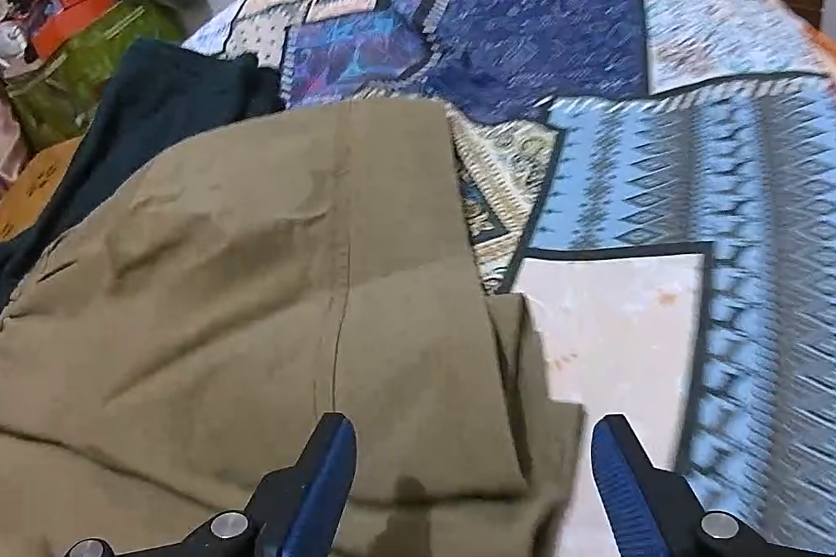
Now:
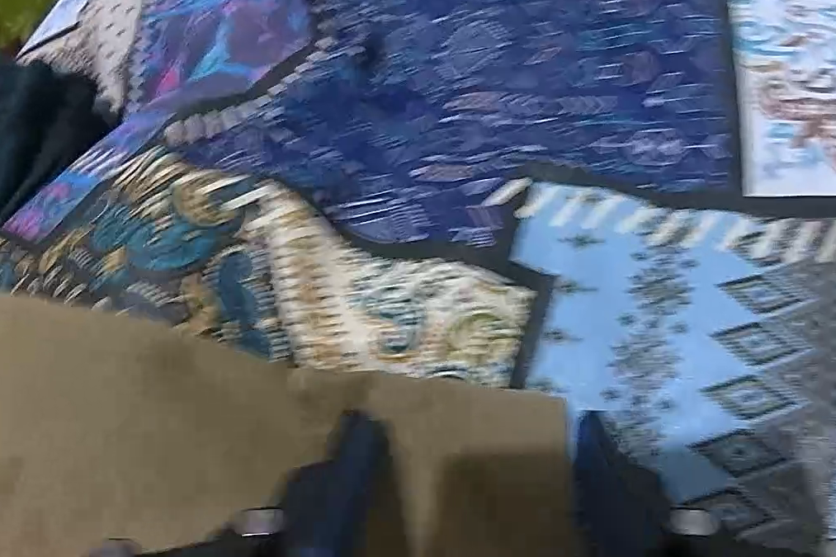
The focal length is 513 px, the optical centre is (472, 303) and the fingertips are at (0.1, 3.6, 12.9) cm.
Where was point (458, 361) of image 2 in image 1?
[527, 153]
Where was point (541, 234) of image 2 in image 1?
[559, 115]
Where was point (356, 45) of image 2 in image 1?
[455, 57]
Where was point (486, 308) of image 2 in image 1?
[538, 136]
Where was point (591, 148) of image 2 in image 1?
[580, 87]
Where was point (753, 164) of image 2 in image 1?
[653, 82]
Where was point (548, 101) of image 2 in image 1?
[559, 74]
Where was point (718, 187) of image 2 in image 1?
[637, 93]
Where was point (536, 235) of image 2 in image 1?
[557, 115]
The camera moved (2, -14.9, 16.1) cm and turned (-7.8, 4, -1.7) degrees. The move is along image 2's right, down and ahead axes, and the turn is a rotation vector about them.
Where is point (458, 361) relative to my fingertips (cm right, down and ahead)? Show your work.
Match in image 1: (527, 153)
Lens distortion: small
Without the rotation = (527, 153) rotated by (7.8, -4, 1.7) degrees = (498, 76)
Shift in y = 76 - 361 = -285 px
Pixels from centre = 76 - 303 = -227 px
Depth = (focal length · move down - pixels from centre · move ahead) / shift = (513 · (-14.9) - (-227) · 16.1) / (-285) = (-7643.7 - (-3654.7)) / (-285) = -3989 / (-285) = 14.0 cm
Right of the camera = (x - centre x) · depth / focal length = (458 - 472) · 14.0 / 513 = -0.4 cm
Down from the camera = (y - centre y) · depth / focal length = (361 - 303) · 14.0 / 513 = 1.6 cm
From the fingertips = (right, down, depth) - fingertips = (-0.4, 1.6, 14.0) - (0.1, 3.6, 12.9) = (-0.5, -2.0, 1.1) cm
Would the fingertips close on that exact spot? no
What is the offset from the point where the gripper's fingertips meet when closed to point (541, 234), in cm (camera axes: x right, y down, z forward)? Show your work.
Match in image 1: (559, 115)
Lens distortion: too large to triangulate
Depth by eye ≈ 15.3 cm
Right of the camera = (x - centre x) · depth / focal length = (541 - 472) · 15.3 / 513 = 2.1 cm
Down from the camera = (y - centre y) · depth / focal length = (234 - 303) · 15.3 / 513 = -2.1 cm
From the fingertips = (right, down, depth) - fingertips = (2.1, -2.1, 15.3) - (0.1, 3.6, 12.9) = (2.0, -5.7, 2.4) cm
Would the fingertips close on that exact spot? no
